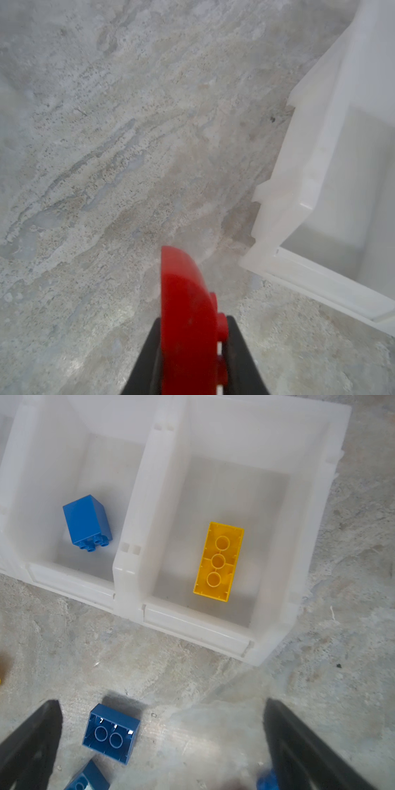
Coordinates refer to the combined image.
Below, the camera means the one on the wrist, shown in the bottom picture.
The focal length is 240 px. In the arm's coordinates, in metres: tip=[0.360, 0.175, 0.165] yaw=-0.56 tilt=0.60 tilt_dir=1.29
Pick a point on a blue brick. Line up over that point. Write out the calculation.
Blue brick: at (85, 518)
Where the gripper would land: (188, 647)
Offset right in the image: about -0.095 m
Offset up in the image: about 0.120 m
Image right, in the arm's axes = (cos(yaw), sin(yaw)) = (cos(-0.56), sin(-0.56)) = (0.847, -0.531)
Image up, in the arm's axes = (-sin(yaw), cos(yaw)) = (0.531, 0.847)
Move = offset right * image right + offset up * image up = -0.095 * (0.847, -0.531) + 0.120 * (0.531, 0.847) = (-0.017, 0.152) m
Goal = tip + move = (0.360, 0.175) + (-0.017, 0.152) = (0.343, 0.327) m
Length of the move = sqrt((-0.017)^2 + 0.152^2) = 0.153 m
Already lined up (within 0.02 m)? 0.153 >= 0.02, so no
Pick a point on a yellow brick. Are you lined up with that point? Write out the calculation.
Yellow brick: at (220, 560)
Where the gripper would land: (188, 647)
Offset right in the image: about 0.032 m
Offset up in the image: about 0.078 m
Image right, in the arm's axes = (cos(yaw), sin(yaw)) = (cos(-0.56), sin(-0.56)) = (0.847, -0.531)
Image up, in the arm's axes = (-sin(yaw), cos(yaw)) = (0.531, 0.847)
Move = offset right * image right + offset up * image up = 0.032 * (0.847, -0.531) + 0.078 * (0.531, 0.847) = (0.069, 0.049) m
Goal = tip + move = (0.360, 0.175) + (0.069, 0.049) = (0.429, 0.224) m
Length of the move = sqrt(0.069^2 + 0.049^2) = 0.085 m
Lined up (within 0.02 m)? 0.085 >= 0.02, so no
